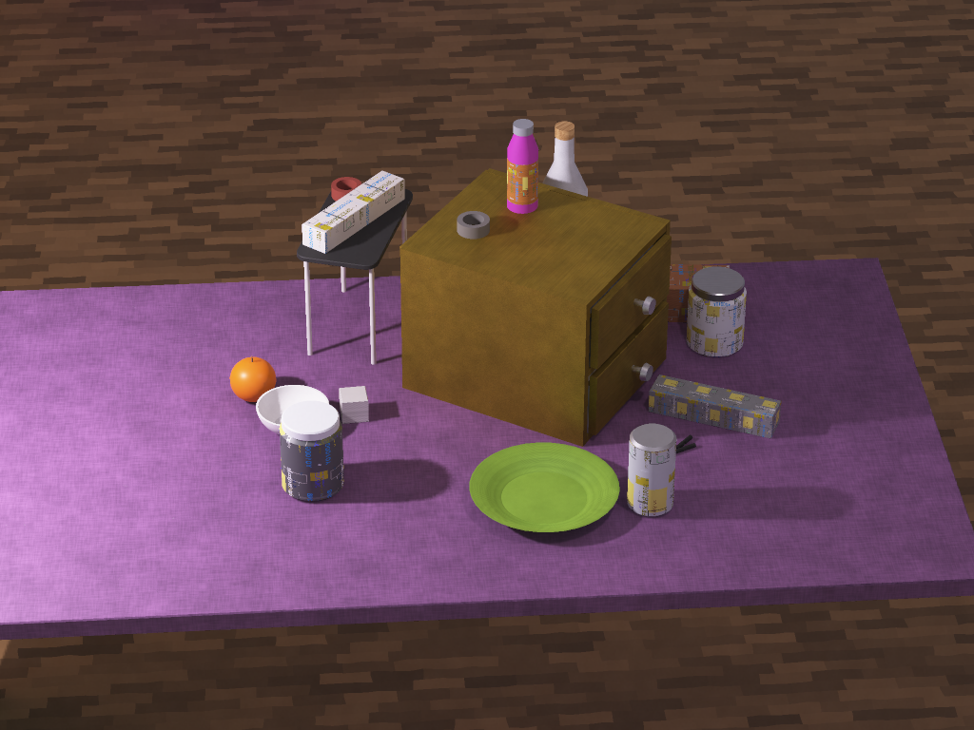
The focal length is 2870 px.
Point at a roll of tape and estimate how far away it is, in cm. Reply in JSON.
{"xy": [343, 186], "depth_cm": 445.2}
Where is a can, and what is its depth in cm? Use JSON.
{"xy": [652, 470], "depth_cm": 402.9}
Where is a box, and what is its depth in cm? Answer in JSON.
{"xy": [714, 406], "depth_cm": 424.3}
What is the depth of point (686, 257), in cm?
623.3
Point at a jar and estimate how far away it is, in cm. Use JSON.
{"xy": [716, 312], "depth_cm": 436.1}
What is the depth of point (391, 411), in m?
4.295
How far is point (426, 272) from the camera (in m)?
4.203
